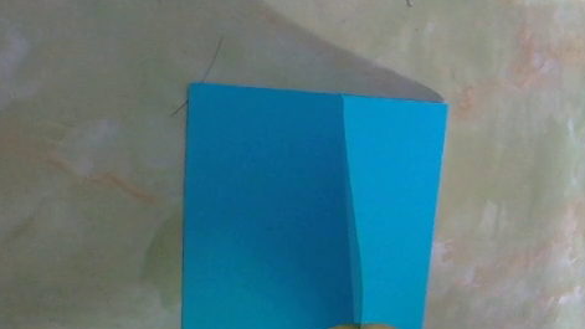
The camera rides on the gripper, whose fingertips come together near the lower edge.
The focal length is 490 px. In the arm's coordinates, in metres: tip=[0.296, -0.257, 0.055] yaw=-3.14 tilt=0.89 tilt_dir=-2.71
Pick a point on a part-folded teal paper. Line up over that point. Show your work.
Part-folded teal paper: pixel (312, 186)
Spot straight below the gripper: (255, 272)
Error right in the image ≈ 0.017 m
Error up in the image ≈ 0.019 m
Image right, in the arm's axes = (cos(yaw), sin(yaw)) = (cos(-3.14), sin(-3.14)) = (-1.000, -0.002)
Image up, in the arm's axes = (-sin(yaw), cos(yaw)) = (0.002, -1.000)
Move = error right × image right + error up × image up = 0.017 × (-1.000, -0.002) + 0.019 × (0.002, -1.000) = (-0.017, -0.019) m
New position = tip + move = (0.296, -0.257) + (-0.017, -0.019) = (0.279, -0.276) m
Length of the move = √((-0.017)² + (-0.019)²) = 0.025 m
Lined up before the move (within 0.02 m)? 0.025 ≥ 0.02, so no
